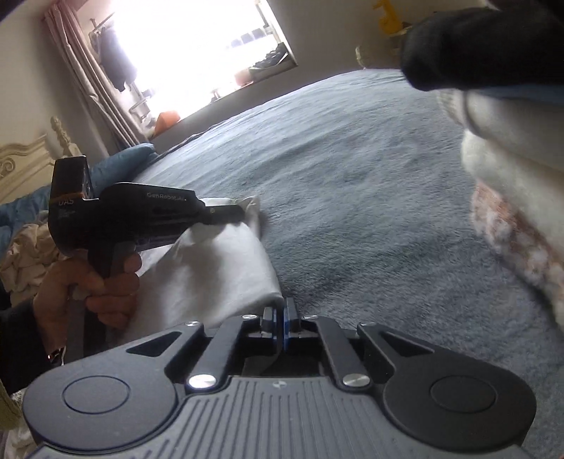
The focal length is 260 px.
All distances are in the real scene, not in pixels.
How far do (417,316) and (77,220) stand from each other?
0.25 m

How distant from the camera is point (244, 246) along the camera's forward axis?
0.592 ft

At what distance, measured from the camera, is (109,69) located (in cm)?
158.8

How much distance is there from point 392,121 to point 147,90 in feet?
9.38

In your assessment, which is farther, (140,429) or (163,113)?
(163,113)

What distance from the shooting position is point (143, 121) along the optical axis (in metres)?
2.03

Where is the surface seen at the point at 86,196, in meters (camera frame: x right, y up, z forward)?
(-0.183, 0.045, 0.197)

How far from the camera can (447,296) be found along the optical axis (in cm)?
11.8

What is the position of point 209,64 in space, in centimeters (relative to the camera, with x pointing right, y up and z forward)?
(-70.8, 180.0, 213.9)

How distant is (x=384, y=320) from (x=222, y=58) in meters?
2.80

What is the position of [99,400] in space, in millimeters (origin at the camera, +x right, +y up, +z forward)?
(-42, -37, 43)

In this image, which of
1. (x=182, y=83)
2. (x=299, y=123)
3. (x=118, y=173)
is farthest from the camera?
(x=182, y=83)

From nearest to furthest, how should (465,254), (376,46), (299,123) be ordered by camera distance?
(465,254), (299,123), (376,46)

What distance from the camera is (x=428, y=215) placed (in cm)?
16.8

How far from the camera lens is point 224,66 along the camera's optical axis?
2.16m

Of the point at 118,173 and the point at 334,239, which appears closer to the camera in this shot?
the point at 334,239

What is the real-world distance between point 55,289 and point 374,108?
1.708 feet

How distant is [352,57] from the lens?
1513 millimetres

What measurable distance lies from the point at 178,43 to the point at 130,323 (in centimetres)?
282.6

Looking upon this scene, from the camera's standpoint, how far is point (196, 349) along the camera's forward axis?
0.08m

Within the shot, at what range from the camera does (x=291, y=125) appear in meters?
0.53

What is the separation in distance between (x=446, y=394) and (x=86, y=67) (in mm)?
2609

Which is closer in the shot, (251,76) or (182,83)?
(251,76)
